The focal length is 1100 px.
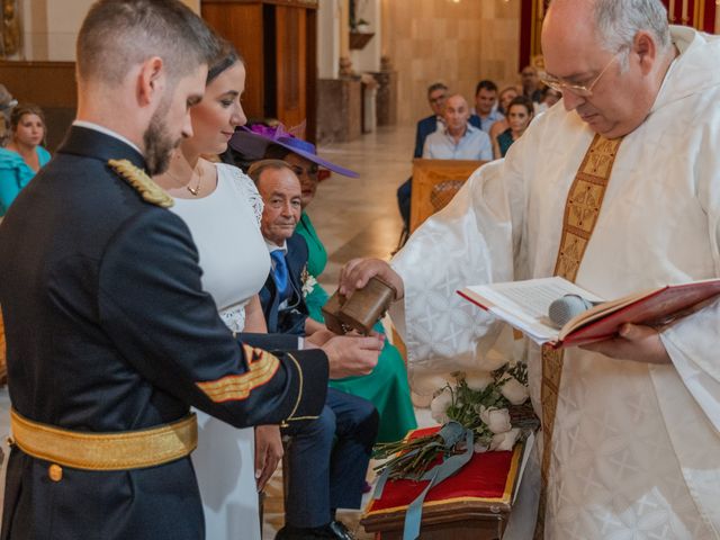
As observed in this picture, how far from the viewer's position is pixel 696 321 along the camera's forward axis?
2.40 meters

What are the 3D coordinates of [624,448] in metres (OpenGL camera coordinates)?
(0.63, -0.43, -2.63)

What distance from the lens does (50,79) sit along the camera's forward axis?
10.8m

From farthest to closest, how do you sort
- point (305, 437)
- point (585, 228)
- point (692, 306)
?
1. point (305, 437)
2. point (585, 228)
3. point (692, 306)

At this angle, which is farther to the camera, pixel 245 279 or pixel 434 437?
pixel 434 437

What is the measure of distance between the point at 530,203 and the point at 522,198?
3 cm

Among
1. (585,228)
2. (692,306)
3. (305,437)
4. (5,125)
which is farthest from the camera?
(5,125)

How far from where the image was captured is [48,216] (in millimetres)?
1775

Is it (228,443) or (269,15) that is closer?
(228,443)

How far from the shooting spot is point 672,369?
2.53 metres

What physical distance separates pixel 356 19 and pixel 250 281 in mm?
20452

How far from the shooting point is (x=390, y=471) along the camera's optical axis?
310 cm

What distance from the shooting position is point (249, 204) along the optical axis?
262cm

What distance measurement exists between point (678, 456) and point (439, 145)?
7363mm

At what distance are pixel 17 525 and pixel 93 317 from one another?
48cm

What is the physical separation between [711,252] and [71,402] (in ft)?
4.74

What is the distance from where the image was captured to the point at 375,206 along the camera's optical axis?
12602mm

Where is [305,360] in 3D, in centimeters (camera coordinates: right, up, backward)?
(-10, -17, -209)

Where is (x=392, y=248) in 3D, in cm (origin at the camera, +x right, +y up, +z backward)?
(28, 19, -980)

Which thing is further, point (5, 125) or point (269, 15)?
point (269, 15)

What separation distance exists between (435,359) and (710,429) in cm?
79

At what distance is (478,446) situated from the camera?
310 cm

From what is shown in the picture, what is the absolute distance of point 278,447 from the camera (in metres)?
3.10
